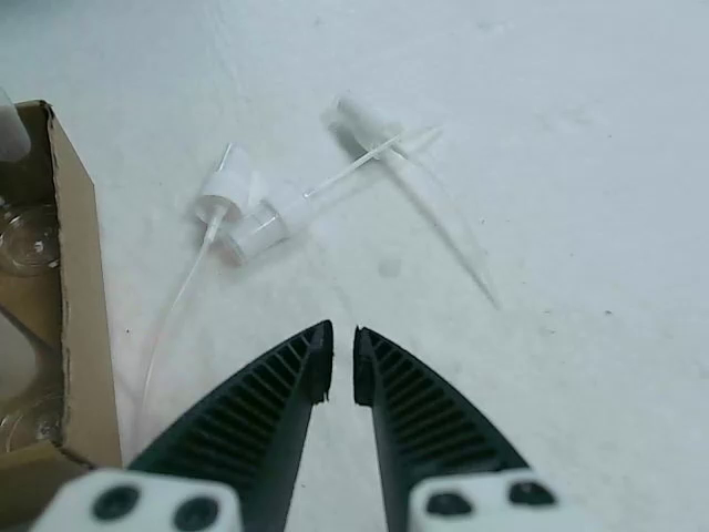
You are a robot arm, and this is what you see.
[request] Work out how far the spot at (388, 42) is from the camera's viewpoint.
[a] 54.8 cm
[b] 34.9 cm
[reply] [b] 34.9 cm
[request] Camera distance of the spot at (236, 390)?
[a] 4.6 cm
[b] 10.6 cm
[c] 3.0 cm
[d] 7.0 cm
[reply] [b] 10.6 cm
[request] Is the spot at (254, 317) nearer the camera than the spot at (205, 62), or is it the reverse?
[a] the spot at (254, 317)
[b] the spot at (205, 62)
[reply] [a] the spot at (254, 317)
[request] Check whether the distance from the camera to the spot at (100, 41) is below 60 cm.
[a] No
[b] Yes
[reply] [b] Yes
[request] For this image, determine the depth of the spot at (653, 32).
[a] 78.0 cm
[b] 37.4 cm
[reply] [b] 37.4 cm
